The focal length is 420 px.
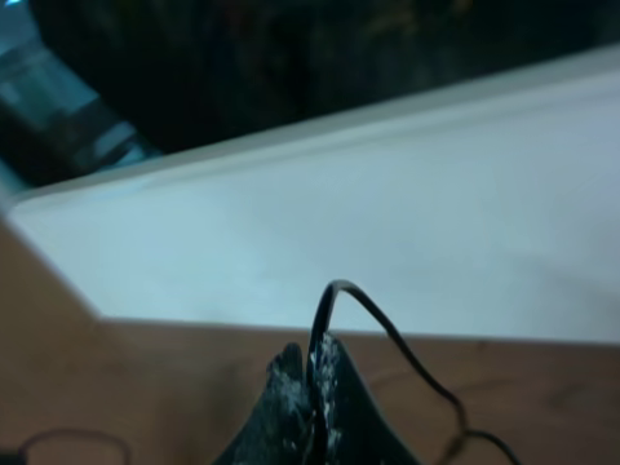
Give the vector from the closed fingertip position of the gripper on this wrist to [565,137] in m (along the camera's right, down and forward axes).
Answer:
(0.254, -0.128, 0.320)

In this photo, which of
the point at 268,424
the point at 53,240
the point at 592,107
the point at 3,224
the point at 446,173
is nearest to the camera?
the point at 268,424

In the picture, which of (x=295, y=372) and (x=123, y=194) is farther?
(x=123, y=194)

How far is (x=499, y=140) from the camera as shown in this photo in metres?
0.439

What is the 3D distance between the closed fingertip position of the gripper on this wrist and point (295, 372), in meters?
0.019

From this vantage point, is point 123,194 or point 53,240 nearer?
point 123,194

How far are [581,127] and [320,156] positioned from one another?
0.912 feet

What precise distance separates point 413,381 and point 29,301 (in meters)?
0.914

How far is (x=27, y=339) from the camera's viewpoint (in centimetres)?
98.1

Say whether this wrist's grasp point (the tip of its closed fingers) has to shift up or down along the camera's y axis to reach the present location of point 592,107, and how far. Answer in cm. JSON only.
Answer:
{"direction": "up", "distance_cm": 15.1}

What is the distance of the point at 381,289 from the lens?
0.641 m

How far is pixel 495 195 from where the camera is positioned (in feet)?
1.570

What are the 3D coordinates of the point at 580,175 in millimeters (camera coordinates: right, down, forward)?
(278, -59, 432)

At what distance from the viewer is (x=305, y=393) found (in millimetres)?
71

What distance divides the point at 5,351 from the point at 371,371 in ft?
2.754

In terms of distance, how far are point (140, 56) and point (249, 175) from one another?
50.5 cm

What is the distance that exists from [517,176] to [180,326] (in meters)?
0.772

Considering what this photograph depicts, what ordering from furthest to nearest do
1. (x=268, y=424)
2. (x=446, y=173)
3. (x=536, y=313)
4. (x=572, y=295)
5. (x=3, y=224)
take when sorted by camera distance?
(x=3, y=224) → (x=536, y=313) → (x=572, y=295) → (x=446, y=173) → (x=268, y=424)

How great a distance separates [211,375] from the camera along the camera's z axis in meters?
0.795

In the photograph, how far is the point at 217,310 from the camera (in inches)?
33.43

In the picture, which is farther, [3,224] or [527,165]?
[3,224]

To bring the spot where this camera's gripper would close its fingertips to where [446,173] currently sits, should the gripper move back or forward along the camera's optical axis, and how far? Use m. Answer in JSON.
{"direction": "forward", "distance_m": 0.388}

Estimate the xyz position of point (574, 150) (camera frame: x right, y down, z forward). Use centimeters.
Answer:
(26.4, -8.2, 42.0)

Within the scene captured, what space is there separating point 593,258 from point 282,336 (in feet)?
1.726

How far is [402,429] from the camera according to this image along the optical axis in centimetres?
57.8

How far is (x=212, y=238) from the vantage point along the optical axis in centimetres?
70.6

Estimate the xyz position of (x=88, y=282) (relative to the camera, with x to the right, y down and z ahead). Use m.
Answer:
(-0.524, 0.118, 0.979)
